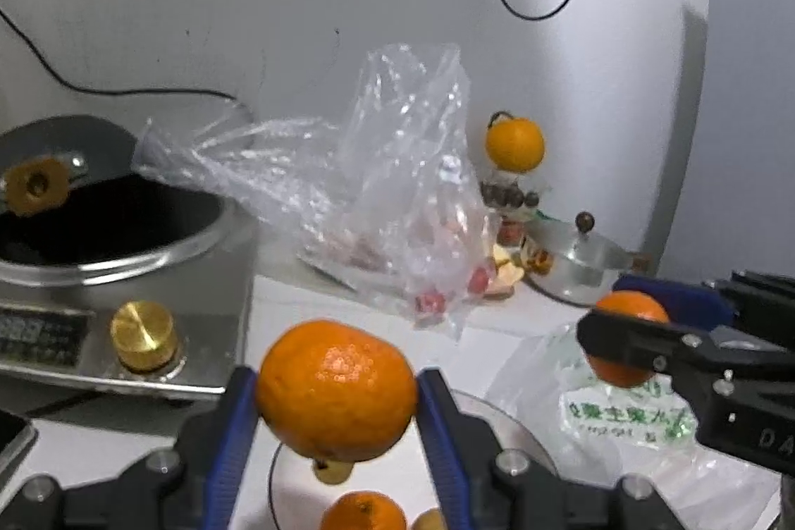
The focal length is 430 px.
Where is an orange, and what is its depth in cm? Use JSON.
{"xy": [335, 394], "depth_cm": 10.2}
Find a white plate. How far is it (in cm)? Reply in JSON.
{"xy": [299, 499], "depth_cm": 21.8}
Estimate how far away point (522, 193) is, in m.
0.631
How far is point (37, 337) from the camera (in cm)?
23.2
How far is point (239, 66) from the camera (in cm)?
58.3
